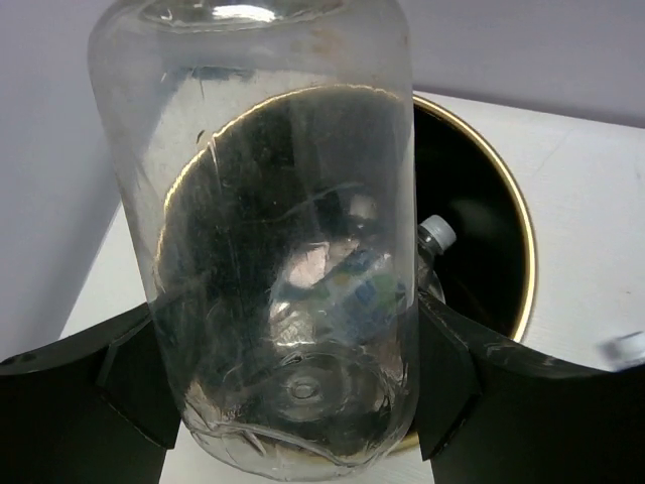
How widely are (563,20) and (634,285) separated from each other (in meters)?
0.294

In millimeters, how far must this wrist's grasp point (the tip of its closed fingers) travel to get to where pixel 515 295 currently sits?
129

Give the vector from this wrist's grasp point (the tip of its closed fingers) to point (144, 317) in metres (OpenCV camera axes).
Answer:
(-0.039, 0.002, -0.047)

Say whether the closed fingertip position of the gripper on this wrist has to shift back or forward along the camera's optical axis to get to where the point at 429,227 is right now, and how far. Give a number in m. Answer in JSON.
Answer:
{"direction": "forward", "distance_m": 0.164}

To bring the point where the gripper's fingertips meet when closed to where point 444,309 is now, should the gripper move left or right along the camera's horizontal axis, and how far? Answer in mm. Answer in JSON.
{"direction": "right", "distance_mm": 41}

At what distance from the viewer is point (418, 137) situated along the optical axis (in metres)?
0.266

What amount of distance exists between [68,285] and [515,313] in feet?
1.847

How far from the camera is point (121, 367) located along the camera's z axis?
8.6cm

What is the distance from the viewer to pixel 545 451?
0.057 metres

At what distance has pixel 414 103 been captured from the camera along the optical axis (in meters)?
0.246

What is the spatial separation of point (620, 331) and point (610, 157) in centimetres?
21.2

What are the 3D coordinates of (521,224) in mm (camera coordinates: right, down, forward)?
(112, -12, 214)

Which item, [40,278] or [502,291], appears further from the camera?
[40,278]

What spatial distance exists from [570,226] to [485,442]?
0.483 metres

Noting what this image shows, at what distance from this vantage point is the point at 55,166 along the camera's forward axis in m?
0.497

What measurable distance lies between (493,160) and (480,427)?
0.617ft

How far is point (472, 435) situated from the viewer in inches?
3.01

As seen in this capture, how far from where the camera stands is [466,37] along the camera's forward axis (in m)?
0.447

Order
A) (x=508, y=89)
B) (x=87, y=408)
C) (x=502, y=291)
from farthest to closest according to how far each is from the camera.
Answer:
1. (x=508, y=89)
2. (x=502, y=291)
3. (x=87, y=408)

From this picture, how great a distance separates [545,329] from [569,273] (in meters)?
0.072

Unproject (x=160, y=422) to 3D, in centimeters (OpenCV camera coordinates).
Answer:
(-4.2, 4.8, 10.6)

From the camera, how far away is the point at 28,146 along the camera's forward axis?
1.497 ft

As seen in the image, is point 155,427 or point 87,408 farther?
point 155,427

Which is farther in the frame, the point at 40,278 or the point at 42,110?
the point at 40,278

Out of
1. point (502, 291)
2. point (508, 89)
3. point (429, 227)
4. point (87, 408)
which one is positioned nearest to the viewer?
point (87, 408)

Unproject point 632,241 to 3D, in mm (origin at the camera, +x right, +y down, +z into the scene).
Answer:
(365, -5, 449)

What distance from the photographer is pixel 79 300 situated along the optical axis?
53.6 cm
